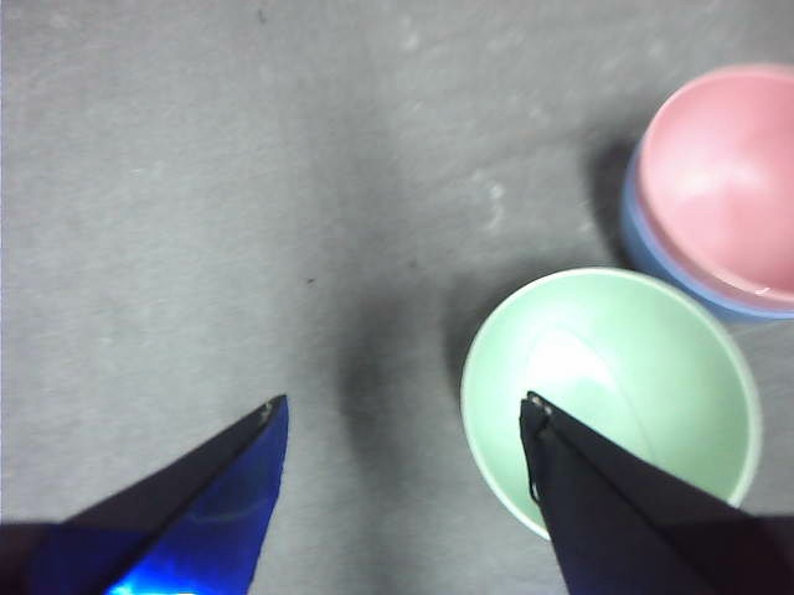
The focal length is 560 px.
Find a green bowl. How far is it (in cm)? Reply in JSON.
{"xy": [608, 341], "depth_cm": 35.4}
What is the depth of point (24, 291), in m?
0.41
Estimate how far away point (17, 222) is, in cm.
43.3
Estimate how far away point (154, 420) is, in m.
0.38
